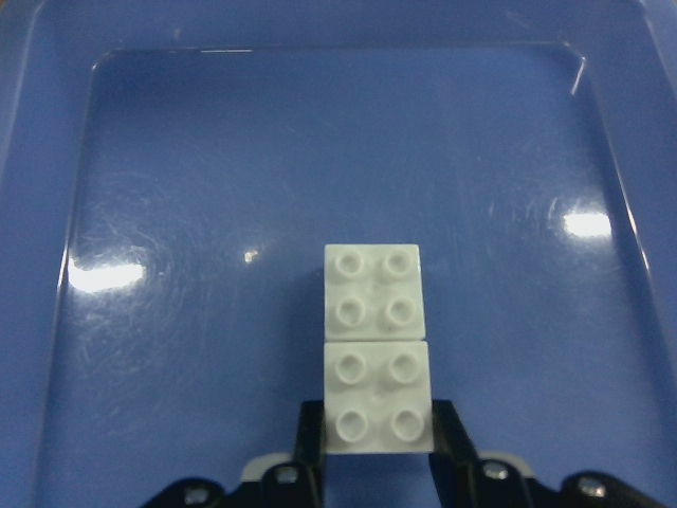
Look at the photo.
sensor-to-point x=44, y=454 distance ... 15.4 cm
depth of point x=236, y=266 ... 18.0 cm
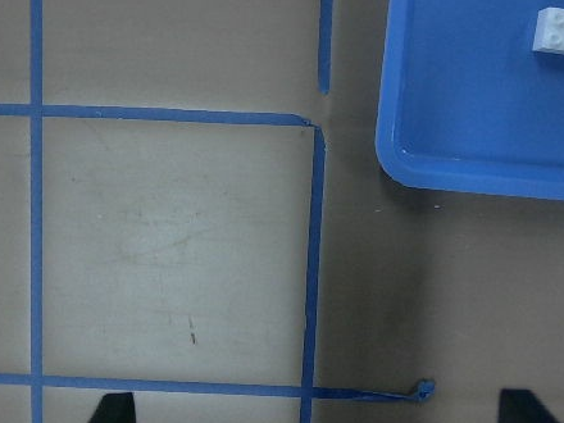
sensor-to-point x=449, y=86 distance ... 48.5 cm
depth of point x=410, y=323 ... 51.6 cm
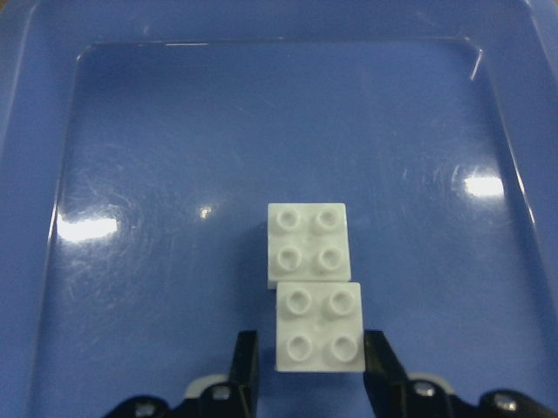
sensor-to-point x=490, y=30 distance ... 21.2 cm
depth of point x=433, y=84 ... 21.2 cm
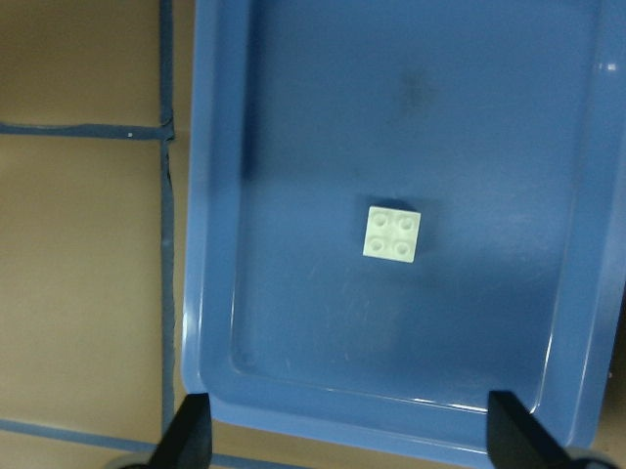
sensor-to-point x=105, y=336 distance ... 33.2 cm
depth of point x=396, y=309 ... 29.7 cm
